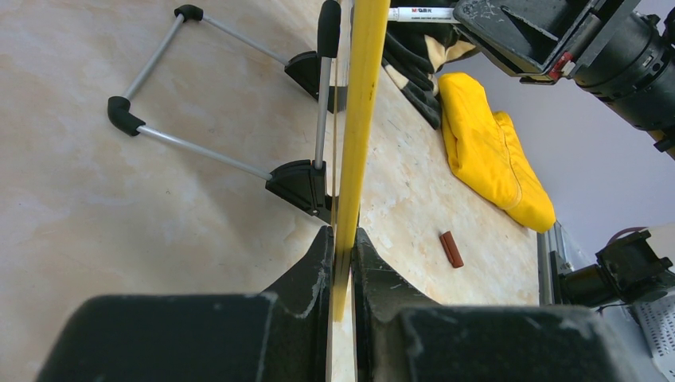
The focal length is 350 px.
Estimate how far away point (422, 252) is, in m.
0.347
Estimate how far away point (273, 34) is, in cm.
37.2
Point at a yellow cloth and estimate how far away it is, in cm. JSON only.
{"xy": [485, 155], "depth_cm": 55.5}
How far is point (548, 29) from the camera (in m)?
0.253
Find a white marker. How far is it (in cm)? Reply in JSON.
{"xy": [420, 16], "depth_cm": 26.0}
